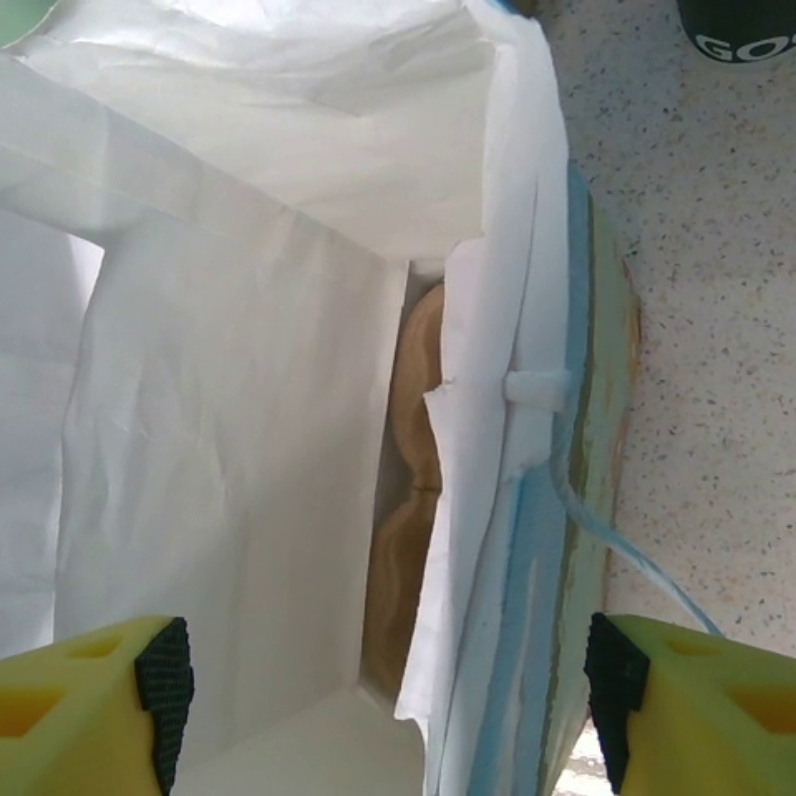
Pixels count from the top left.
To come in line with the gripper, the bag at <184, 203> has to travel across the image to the right.
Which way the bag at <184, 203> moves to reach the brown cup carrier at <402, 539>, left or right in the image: right.
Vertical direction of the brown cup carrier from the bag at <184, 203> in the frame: down
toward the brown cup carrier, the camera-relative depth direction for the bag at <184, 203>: farther
